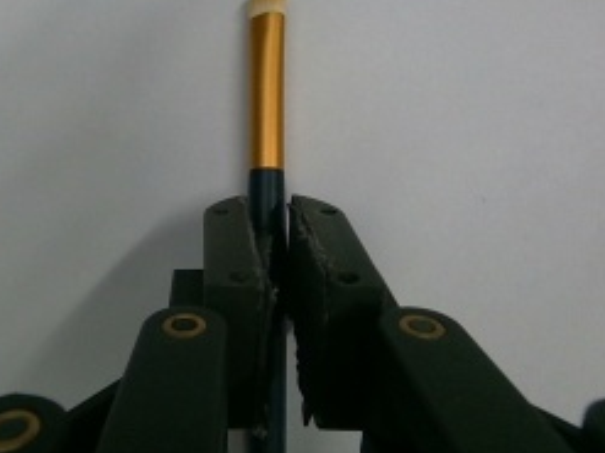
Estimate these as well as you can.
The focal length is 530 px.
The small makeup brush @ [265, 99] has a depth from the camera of 4 in.
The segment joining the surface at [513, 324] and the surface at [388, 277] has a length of 1 in.
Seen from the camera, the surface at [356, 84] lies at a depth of 5 in.
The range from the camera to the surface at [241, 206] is 4 in.
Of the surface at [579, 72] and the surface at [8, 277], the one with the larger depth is the surface at [579, 72].
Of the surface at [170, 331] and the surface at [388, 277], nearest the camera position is the surface at [170, 331].
